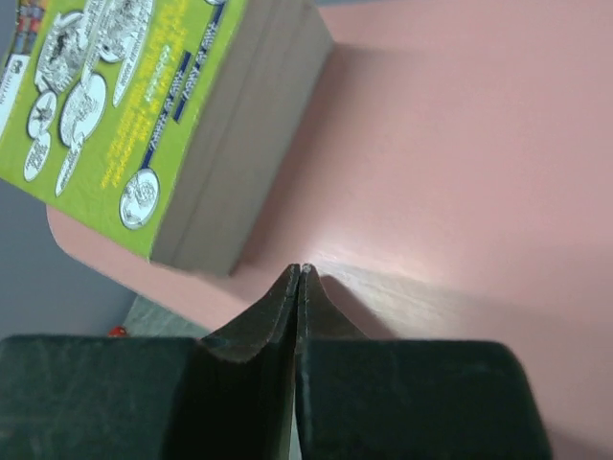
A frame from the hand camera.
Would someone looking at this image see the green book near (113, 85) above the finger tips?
yes

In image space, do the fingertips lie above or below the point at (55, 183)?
below

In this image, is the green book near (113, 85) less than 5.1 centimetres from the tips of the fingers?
no

